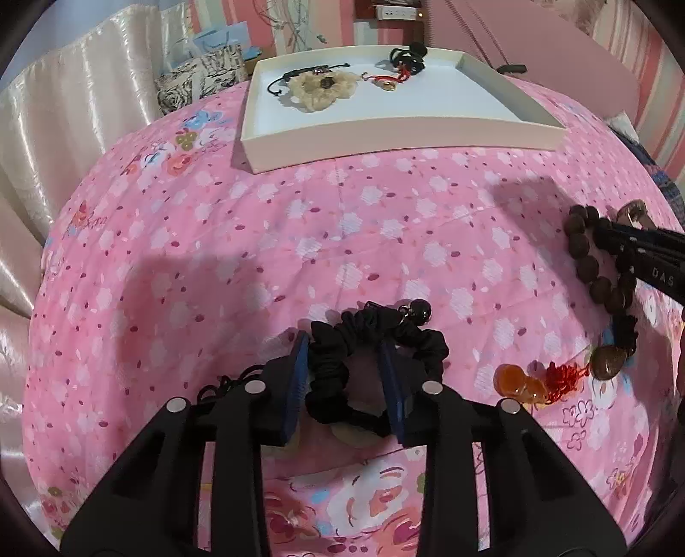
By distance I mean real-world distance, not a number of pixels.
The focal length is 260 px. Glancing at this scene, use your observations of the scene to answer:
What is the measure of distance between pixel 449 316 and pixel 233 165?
199mm

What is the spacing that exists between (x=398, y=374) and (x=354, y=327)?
1.58 inches

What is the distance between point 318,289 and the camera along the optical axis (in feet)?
0.462

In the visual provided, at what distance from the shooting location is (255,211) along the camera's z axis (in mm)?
171

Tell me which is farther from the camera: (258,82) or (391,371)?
(258,82)

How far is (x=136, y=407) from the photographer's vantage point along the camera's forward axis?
106 mm

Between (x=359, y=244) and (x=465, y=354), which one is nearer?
(x=465, y=354)

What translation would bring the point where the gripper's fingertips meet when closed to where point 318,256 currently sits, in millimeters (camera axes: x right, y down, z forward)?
(-13, -45, 21)

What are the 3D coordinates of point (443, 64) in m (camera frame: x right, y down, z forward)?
(0.164, -0.337, 0.306)

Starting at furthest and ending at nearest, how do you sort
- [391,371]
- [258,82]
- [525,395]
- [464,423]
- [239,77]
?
[239,77], [258,82], [525,395], [391,371], [464,423]

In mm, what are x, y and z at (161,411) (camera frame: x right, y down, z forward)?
(-51, 39, 54)

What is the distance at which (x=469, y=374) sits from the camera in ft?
0.375

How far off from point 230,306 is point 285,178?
10.3cm

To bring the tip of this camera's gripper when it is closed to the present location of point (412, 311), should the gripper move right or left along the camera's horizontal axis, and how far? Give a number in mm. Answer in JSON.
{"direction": "right", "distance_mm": 35}

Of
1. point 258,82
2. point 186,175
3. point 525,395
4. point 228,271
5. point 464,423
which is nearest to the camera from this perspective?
point 464,423

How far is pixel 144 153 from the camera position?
219mm

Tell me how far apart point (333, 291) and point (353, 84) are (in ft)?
0.777

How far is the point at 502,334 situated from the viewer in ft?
0.401

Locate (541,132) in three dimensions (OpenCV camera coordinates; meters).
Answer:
(0.202, -0.143, 0.182)

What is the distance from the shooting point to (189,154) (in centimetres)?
21.4

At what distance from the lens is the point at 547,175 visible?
0.184 m

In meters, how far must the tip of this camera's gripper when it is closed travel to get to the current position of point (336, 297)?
0.023

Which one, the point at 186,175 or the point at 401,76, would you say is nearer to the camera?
the point at 186,175

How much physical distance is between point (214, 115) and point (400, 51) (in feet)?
0.862

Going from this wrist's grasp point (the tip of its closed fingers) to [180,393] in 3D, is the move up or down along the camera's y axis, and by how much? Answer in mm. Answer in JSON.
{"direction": "down", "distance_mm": 30}

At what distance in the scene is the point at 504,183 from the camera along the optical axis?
0.177 m

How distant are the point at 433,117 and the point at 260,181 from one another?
0.465 feet
